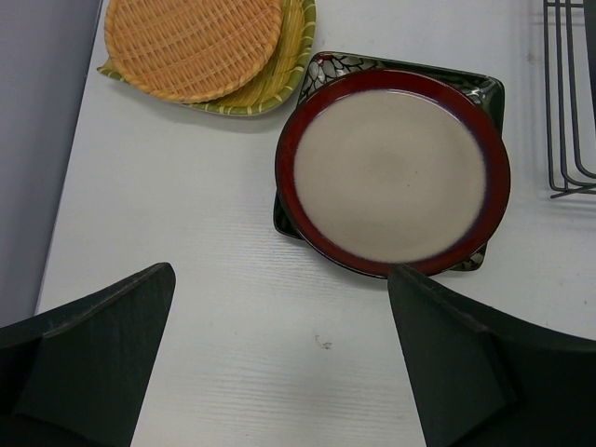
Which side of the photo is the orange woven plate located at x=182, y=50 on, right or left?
left
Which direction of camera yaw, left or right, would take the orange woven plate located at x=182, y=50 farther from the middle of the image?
right
